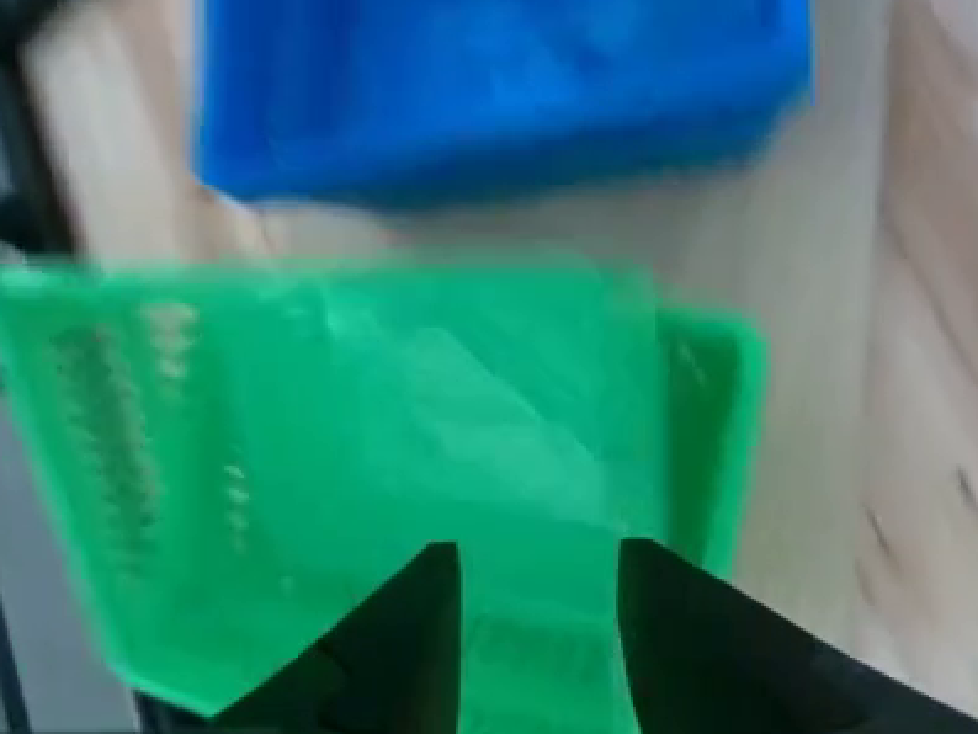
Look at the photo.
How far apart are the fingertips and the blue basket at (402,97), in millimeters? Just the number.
196
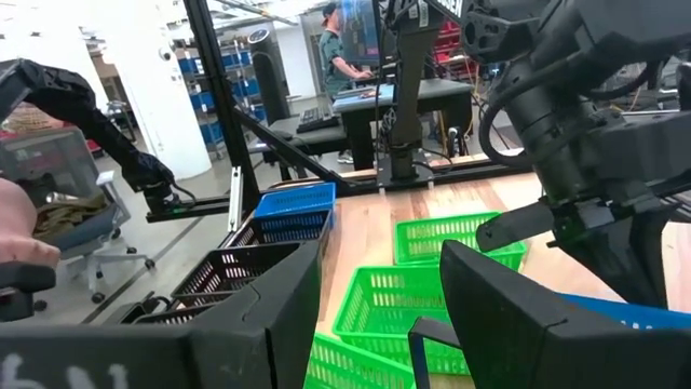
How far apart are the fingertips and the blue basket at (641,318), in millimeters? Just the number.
250
